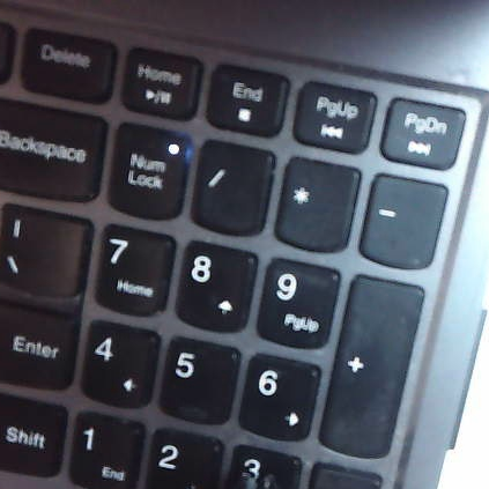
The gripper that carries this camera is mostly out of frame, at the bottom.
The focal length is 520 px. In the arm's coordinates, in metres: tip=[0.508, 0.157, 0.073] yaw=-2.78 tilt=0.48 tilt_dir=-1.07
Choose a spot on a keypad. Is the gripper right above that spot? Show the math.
Keypad: at (212, 291)
Where the gripper would land: (259, 465)
Gap right in the image ≈ -0.009 m
Gap up in the image ≈ 0.033 m
Image right, in the arm's axes = (cos(yaw), sin(yaw)) = (cos(-2.78), sin(-2.78)) = (-0.935, -0.354)
Image up, in the arm's axes = (-sin(yaw), cos(yaw)) = (0.354, -0.935)
Move = gap right × image right + gap up × image up = -0.009 × (-0.935, -0.354) + 0.033 × (0.354, -0.935) = (0.020, -0.028) m
New position = tip + move = (0.508, 0.157) + (0.020, -0.028) = (0.528, 0.129) m
Distance to move = √(0.020² + (-0.028)²) = 0.034 m
Lined up (within 0.02 m)? 0.034 ≥ 0.02, so no
